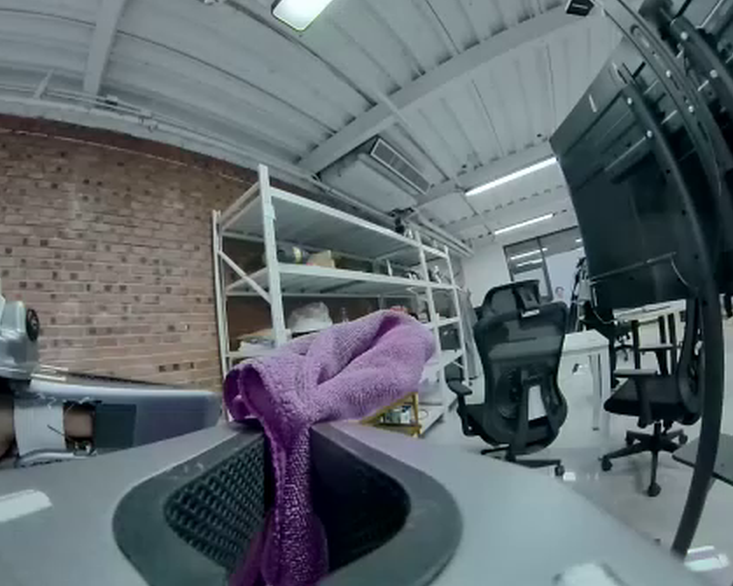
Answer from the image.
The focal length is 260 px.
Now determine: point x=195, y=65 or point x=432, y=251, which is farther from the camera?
point x=432, y=251
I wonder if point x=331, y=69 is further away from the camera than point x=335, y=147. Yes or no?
No
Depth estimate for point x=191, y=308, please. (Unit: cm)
141
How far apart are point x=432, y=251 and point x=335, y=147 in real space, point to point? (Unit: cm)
165
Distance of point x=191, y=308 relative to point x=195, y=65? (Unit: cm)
167
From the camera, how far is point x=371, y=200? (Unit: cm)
318
